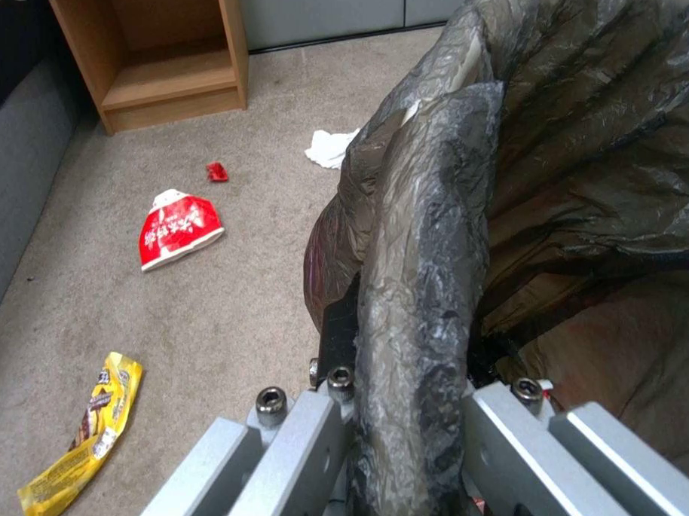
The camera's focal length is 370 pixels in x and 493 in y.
Q: how far away is the yellow wrapper at pixel column 81, row 441 from the camera in this shot
A: 19.6 inches
Q: I'm wondering how far the white tissue at pixel column 330, row 148 is from the point at column 189, row 400.
A: 20.8 inches
Q: the depth at the red scrap at pixel column 217, row 170?
A: 33.8 inches
Q: In terms of distance from the camera, by what margin does the wooden nightstand at pixel column 168, row 58 exceed the point at column 101, row 262?
A: 15.8 inches
Q: In this image, which is closer: the point at column 240, row 103 or the white tissue at pixel column 330, row 148?
A: the white tissue at pixel column 330, row 148
